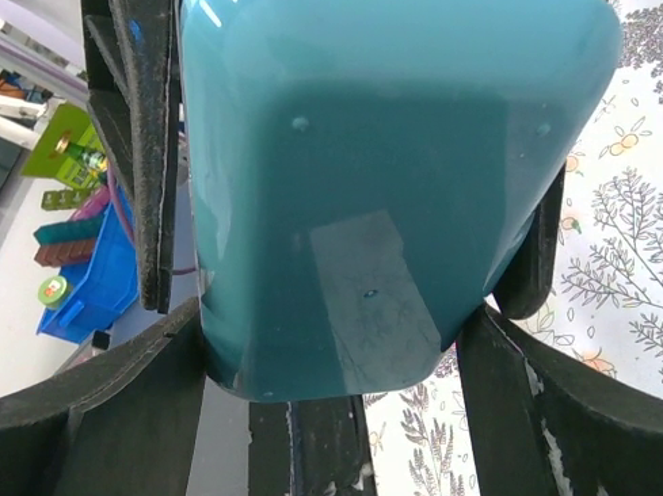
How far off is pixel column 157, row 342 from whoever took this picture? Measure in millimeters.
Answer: 106
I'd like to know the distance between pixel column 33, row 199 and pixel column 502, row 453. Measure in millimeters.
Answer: 2508
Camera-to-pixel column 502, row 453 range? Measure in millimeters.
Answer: 104
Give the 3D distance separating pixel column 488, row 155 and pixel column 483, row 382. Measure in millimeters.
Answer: 56
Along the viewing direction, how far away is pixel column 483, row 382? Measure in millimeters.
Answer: 116
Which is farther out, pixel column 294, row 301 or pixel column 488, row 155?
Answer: pixel column 294, row 301
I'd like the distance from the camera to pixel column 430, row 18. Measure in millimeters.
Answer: 68
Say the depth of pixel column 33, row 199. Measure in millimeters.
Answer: 2243
